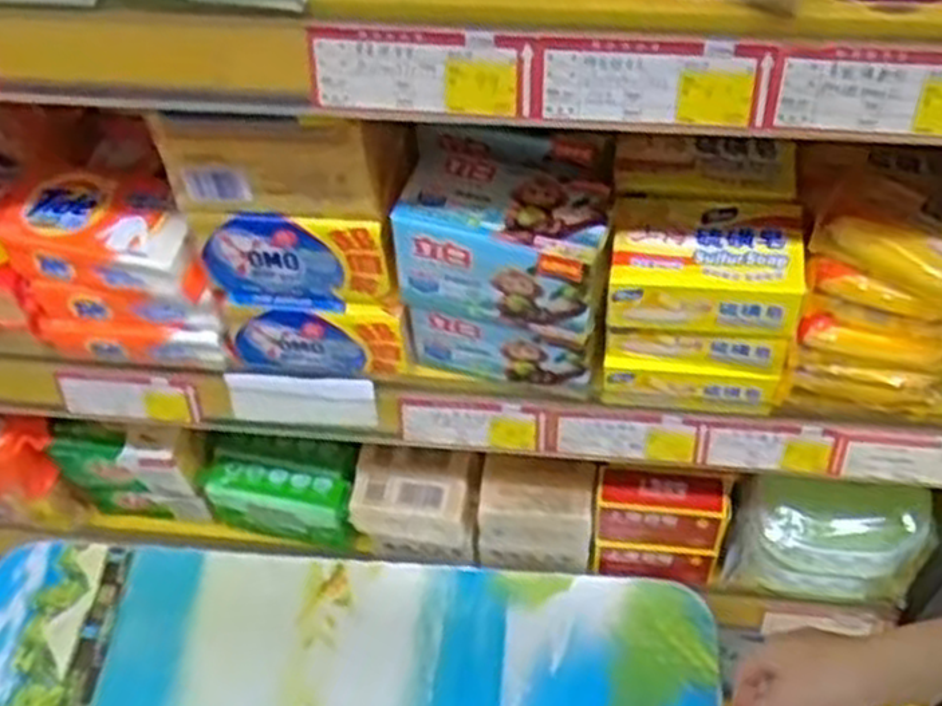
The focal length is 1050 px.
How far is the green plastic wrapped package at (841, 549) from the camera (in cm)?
80.3
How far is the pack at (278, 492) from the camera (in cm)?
86.8
